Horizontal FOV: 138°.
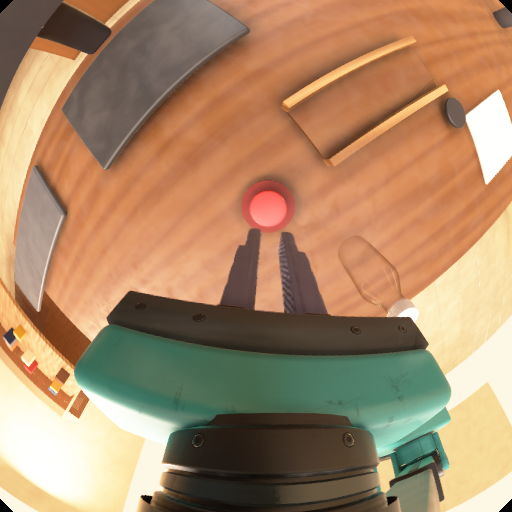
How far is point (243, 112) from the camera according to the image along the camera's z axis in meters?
0.26

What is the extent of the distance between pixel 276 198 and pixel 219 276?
17.4 centimetres

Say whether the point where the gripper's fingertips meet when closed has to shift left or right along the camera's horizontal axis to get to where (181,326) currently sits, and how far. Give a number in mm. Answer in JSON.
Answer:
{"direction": "left", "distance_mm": 39}

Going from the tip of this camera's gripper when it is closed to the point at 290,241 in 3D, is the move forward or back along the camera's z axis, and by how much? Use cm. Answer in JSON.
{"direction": "back", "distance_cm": 2.9}

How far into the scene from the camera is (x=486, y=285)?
1302 mm

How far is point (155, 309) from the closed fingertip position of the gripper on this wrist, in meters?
0.15

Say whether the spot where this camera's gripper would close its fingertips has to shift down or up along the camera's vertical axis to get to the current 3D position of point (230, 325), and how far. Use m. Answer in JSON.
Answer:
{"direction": "down", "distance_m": 0.038}

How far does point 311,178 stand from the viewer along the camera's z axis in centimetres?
29.6

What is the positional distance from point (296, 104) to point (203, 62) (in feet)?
0.48

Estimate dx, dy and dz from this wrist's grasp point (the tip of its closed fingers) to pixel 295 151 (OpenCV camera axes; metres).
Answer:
(0.044, -0.138, 0.073)

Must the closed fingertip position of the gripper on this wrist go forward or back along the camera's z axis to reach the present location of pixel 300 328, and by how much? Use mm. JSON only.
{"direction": "back", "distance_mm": 136}

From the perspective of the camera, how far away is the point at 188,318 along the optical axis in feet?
0.23

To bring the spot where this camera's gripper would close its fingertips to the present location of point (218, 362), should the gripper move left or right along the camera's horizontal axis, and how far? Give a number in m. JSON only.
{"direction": "left", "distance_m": 0.024}

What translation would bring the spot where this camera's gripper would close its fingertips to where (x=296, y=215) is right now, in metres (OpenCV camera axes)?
(0.049, -0.049, 0.114)

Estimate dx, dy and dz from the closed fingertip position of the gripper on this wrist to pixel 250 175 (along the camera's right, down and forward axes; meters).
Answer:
(-0.022, -0.105, 0.092)

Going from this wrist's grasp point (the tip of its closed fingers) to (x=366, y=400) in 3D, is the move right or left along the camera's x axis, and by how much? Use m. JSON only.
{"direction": "right", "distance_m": 0.017}

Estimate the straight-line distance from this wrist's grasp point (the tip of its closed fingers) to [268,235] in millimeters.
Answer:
132

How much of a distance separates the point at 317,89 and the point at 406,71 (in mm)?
184

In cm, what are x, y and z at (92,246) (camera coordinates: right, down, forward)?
(-35.3, -2.1, 36.5)

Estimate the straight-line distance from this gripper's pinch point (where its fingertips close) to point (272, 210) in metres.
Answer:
0.10
